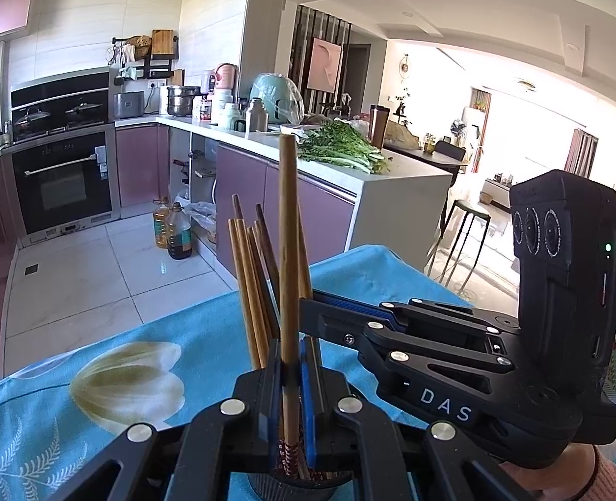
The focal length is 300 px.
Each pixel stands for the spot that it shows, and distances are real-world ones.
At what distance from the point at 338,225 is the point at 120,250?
5.218 feet

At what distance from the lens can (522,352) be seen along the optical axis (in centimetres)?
10.5

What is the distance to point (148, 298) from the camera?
1405 mm

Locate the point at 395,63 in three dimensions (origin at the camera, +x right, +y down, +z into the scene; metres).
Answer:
(1.424, -2.980, 4.010)

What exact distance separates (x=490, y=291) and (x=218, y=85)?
268.9 centimetres

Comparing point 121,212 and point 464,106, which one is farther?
point 464,106

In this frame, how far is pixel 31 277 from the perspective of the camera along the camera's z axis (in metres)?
1.300

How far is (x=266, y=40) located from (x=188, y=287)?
61.64 inches

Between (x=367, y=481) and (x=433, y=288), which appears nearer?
(x=367, y=481)

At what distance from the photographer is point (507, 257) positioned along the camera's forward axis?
312.4 centimetres

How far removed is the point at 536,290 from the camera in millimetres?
94

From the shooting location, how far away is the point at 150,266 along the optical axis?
164.8cm

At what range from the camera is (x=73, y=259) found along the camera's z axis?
1.548m

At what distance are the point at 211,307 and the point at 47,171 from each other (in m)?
2.130

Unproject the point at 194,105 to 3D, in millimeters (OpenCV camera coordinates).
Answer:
(-731, -971, 1733)

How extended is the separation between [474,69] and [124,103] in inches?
222.61

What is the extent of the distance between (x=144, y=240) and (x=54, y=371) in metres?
1.859

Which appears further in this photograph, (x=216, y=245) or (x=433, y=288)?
(x=216, y=245)

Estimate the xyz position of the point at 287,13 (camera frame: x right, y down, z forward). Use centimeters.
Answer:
(-17.5, -274.0, 269.7)

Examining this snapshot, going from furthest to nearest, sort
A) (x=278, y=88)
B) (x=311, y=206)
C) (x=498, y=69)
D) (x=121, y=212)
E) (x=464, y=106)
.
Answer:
(x=464, y=106) > (x=498, y=69) > (x=121, y=212) > (x=278, y=88) > (x=311, y=206)

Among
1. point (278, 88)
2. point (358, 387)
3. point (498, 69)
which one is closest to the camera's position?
point (358, 387)

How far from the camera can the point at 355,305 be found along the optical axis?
0.166m

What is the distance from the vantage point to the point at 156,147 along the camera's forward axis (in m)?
2.024
